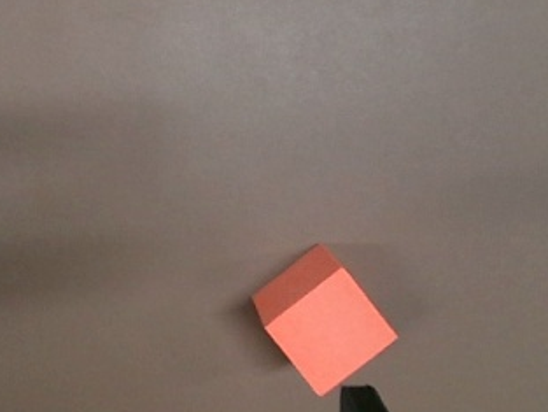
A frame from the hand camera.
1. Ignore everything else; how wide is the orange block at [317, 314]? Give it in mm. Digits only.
60
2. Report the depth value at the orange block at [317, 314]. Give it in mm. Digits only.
419
